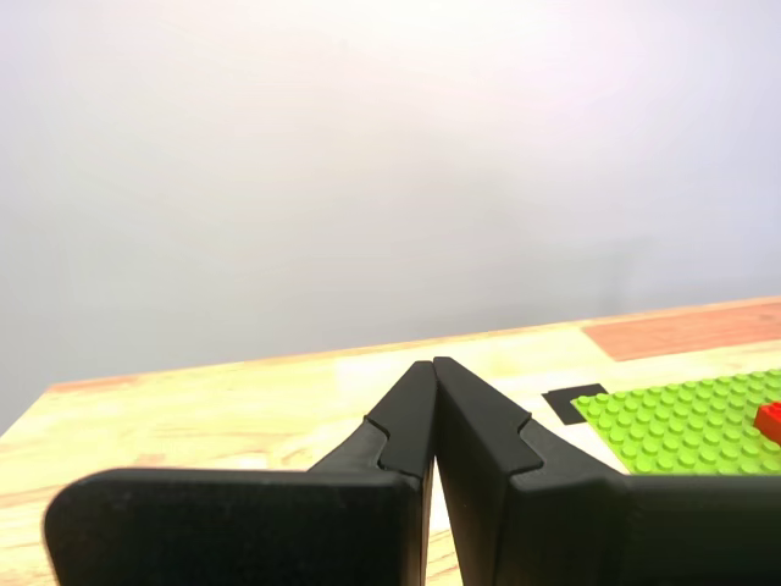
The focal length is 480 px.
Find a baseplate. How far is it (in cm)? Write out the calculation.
Pixel: (685, 418)
Edges: (587, 421), (753, 421)
Size in pixels = 753 − 587 = 166 px
Physical size ≈ 12.3 cm
Distance = focal length × physical size / size in pixels = 480 × 12.3 / 166 = 35.6 cm
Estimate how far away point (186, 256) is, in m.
0.96
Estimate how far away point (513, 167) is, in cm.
100.0
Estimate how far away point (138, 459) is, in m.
0.37
